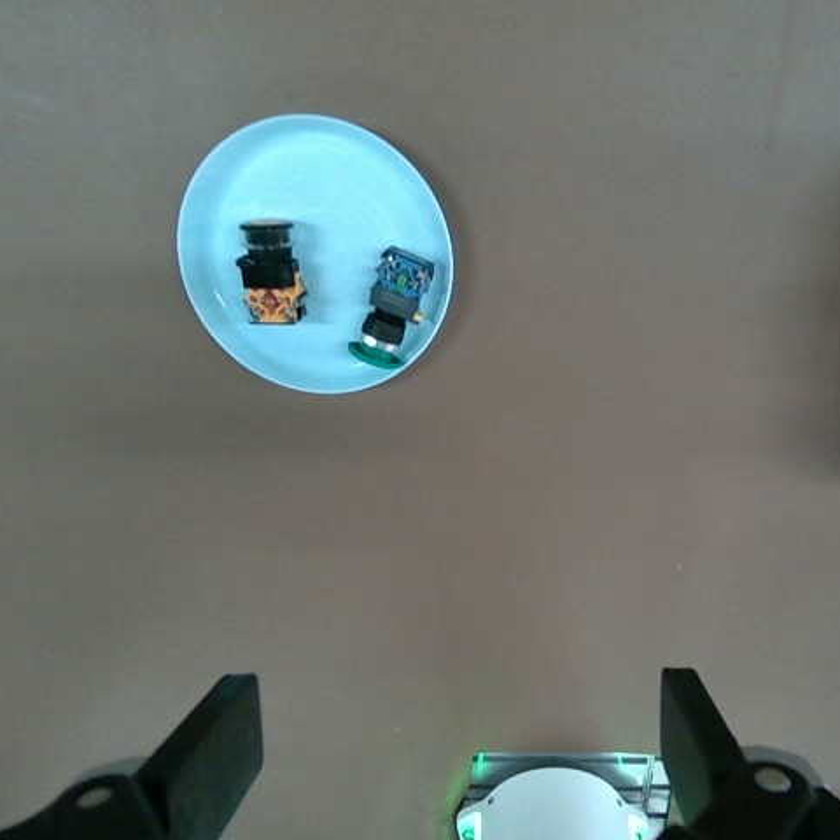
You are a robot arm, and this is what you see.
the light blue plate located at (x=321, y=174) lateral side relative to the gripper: left
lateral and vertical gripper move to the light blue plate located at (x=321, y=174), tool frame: left: 4.5 inches, then up: 8.0 inches
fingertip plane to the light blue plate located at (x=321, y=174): 11.8 inches
